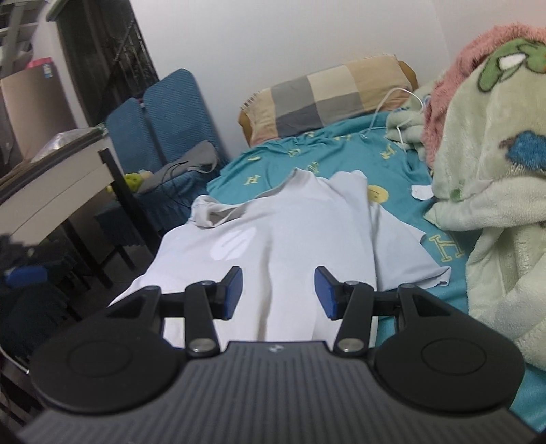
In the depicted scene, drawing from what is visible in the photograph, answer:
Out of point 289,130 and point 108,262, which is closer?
point 289,130

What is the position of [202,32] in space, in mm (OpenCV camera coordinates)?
(-411, -972, 1075)

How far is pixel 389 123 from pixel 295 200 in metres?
0.42

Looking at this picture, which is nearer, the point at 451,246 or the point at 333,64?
the point at 451,246

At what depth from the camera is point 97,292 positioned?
1317 mm

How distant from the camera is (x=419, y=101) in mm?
555

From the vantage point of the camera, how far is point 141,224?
0.89 m

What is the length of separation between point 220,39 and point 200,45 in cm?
12.5

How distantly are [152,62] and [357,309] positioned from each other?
1.67 metres

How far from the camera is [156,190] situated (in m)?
1.08

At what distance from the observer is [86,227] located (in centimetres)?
136.5

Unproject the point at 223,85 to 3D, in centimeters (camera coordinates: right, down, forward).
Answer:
(-29.4, -68.6, 122.4)

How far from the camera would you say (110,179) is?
0.77 meters

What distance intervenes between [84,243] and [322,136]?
1589mm

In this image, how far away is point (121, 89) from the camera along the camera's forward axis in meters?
1.41

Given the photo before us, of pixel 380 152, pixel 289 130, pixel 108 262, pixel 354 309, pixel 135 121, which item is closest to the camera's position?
pixel 354 309

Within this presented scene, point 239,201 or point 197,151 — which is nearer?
point 239,201

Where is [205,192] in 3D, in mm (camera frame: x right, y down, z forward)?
(-328, -90, 1109)

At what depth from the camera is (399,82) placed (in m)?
0.83

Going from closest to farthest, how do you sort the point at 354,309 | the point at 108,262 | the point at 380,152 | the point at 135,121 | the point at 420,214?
1. the point at 354,309
2. the point at 420,214
3. the point at 380,152
4. the point at 135,121
5. the point at 108,262

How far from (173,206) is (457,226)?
3.726 feet

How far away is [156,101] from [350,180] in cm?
135.2

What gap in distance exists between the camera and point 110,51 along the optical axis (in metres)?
1.26
